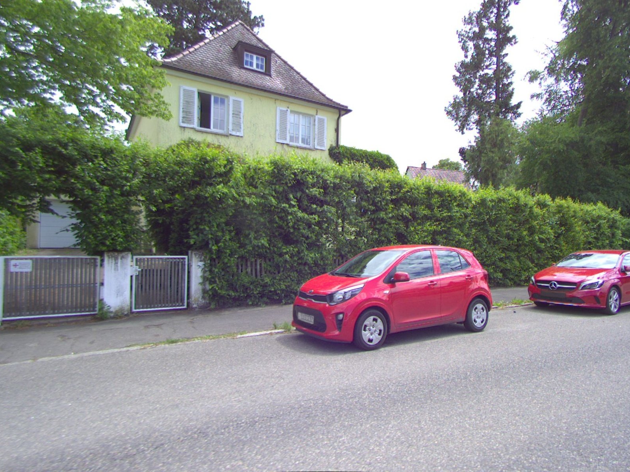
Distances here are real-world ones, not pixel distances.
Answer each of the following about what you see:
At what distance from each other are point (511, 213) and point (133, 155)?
11.8 m

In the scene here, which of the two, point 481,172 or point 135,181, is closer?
point 135,181

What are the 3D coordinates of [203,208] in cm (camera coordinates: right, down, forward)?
(-241, -57, 851)

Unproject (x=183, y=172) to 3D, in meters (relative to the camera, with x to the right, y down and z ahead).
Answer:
(-2.66, -1.23, 7.97)

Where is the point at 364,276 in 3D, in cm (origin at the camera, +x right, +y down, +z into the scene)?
(72, 57, 567)

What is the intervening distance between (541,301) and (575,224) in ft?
23.8

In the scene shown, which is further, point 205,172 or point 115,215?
point 205,172

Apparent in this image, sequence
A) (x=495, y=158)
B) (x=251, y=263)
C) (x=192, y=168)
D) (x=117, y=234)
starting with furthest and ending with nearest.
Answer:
1. (x=495, y=158)
2. (x=251, y=263)
3. (x=192, y=168)
4. (x=117, y=234)

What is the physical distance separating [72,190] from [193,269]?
2795 millimetres

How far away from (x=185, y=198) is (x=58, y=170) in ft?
7.91

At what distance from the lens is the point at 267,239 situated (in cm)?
900

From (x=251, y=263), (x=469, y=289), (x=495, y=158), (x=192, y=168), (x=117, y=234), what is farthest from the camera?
(x=495, y=158)

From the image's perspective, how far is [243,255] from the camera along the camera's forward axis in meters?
8.91

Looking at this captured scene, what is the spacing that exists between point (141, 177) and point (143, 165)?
60cm

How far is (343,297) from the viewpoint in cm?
544

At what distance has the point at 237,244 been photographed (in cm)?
938

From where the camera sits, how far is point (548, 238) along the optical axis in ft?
46.8

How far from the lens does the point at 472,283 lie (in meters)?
6.71

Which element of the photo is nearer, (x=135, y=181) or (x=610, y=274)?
(x=135, y=181)

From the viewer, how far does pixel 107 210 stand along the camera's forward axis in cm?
776

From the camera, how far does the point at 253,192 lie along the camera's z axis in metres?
8.77

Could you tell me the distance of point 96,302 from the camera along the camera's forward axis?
743cm

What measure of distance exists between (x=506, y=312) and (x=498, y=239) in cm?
510
